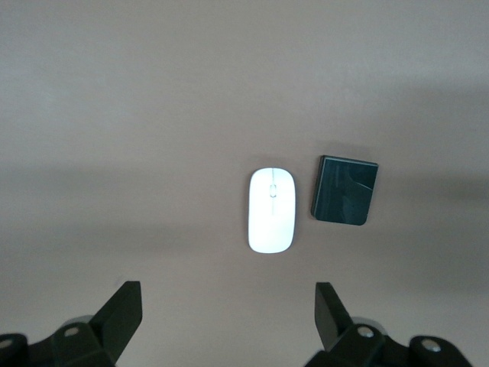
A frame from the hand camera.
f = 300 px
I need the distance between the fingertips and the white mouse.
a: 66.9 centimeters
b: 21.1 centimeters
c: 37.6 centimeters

b: 21.1 centimeters

